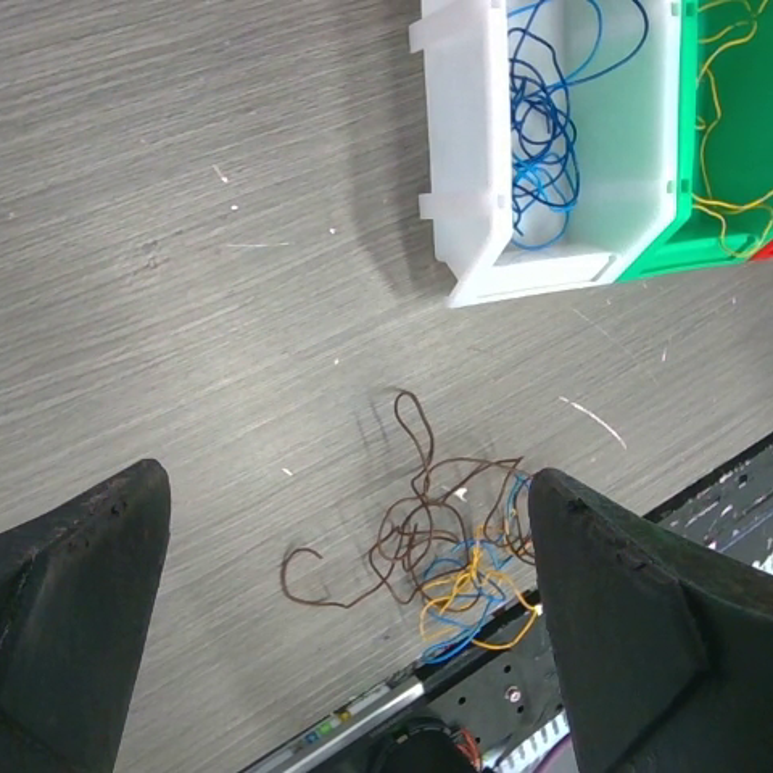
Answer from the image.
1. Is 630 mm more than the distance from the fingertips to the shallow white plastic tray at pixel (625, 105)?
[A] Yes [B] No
[A] Yes
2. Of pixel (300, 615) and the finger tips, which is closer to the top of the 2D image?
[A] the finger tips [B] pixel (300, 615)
[A] the finger tips
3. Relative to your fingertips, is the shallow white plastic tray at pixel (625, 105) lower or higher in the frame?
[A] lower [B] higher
[B] higher
